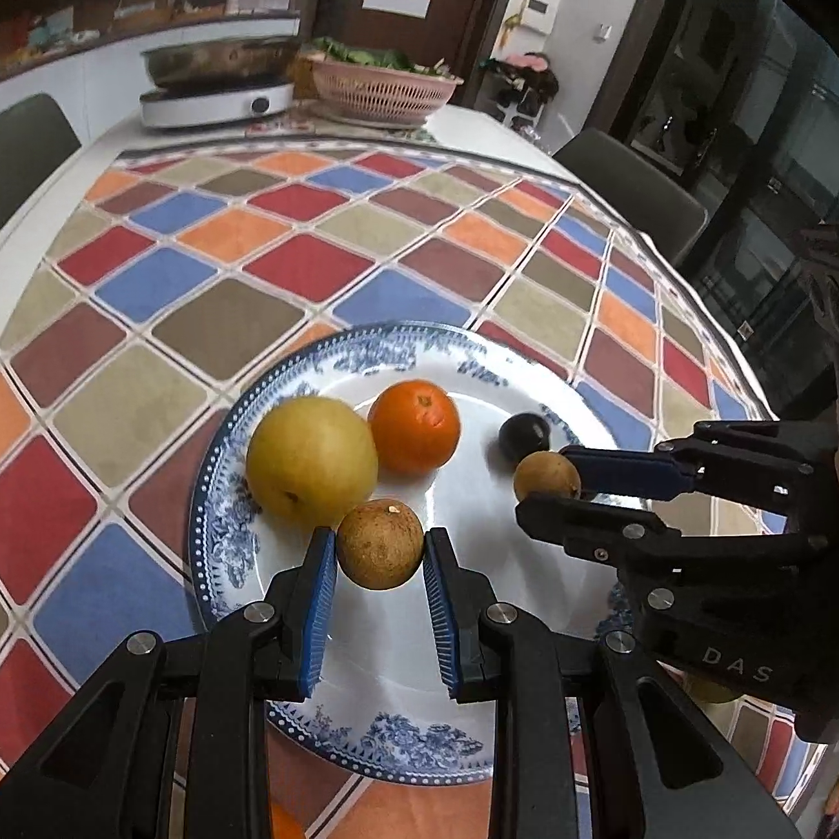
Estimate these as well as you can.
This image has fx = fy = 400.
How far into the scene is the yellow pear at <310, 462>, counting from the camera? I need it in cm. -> From the lens, the yellow pear at <310, 462> is about 12.6 centimetres away.
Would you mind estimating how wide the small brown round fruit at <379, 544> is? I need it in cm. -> The small brown round fruit at <379, 544> is roughly 2.5 centimetres across.
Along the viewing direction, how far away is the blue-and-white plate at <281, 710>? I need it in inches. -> Seen from the camera, the blue-and-white plate at <281, 710> lies at a depth of 4.3 inches.
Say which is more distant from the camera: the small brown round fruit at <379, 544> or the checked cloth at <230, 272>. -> Between the small brown round fruit at <379, 544> and the checked cloth at <230, 272>, the greater distance from the camera belongs to the checked cloth.
